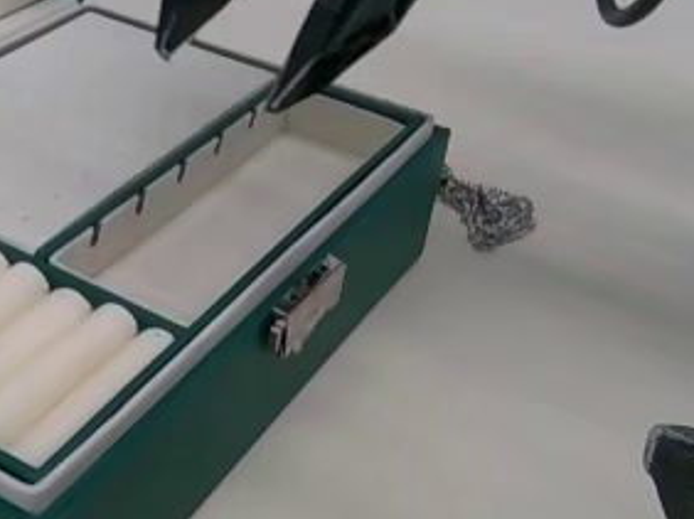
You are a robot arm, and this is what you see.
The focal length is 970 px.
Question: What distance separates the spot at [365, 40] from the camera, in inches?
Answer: Around 12.1 in.

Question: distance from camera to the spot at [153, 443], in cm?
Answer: Around 22.3 cm.

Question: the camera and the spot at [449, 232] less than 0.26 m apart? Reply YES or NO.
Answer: NO.

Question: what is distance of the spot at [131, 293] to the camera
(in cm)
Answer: Around 27.9 cm.

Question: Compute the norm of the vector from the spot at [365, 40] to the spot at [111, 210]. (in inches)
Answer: Around 3.7 in.

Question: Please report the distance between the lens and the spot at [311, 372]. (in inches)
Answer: Around 12.2 in.

